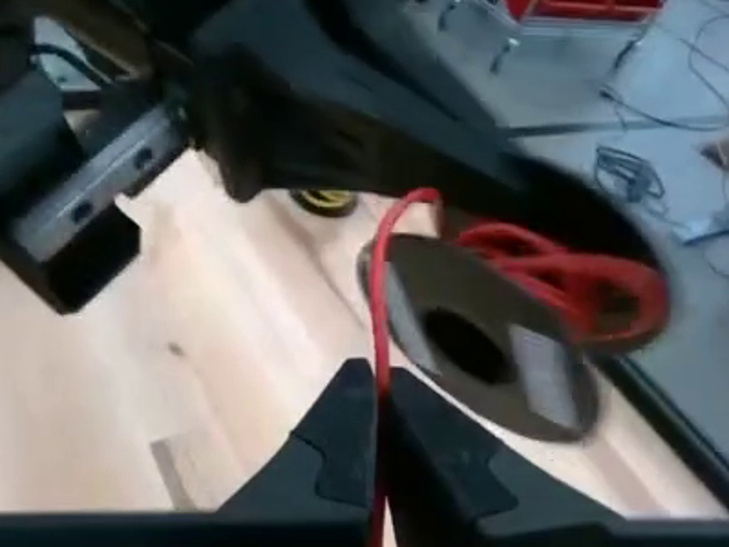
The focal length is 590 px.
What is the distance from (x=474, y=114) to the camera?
0.469 ft

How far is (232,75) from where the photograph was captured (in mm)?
136

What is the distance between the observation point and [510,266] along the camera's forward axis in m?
0.137

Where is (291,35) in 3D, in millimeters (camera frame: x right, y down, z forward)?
(-17, -55, 137)

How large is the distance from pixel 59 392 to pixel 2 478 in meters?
0.056

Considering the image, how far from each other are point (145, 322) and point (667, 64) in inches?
167.09

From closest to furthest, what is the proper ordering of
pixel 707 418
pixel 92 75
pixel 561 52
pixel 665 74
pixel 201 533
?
pixel 201 533 < pixel 92 75 < pixel 707 418 < pixel 561 52 < pixel 665 74

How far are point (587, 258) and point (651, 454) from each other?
1.271 ft

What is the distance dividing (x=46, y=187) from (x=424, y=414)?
0.342 feet

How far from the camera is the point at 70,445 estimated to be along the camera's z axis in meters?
0.312

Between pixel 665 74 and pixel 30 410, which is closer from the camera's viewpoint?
pixel 30 410

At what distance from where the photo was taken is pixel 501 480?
66 millimetres

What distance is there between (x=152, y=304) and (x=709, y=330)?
207.2 centimetres

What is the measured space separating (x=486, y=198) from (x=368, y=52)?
0.047m

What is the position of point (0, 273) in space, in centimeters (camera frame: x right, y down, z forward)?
(-24.0, 0.0, 37.2)

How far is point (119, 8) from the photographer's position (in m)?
0.150

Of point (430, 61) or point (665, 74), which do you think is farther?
point (665, 74)

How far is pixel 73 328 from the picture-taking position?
363 mm

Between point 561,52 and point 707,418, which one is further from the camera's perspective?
point 561,52

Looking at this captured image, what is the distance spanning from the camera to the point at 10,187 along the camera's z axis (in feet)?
0.386

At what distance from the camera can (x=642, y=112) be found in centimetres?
323.1

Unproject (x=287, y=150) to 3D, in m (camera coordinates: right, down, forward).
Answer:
(-0.021, -0.033, 0.161)

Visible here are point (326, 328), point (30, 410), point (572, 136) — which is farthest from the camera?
point (572, 136)
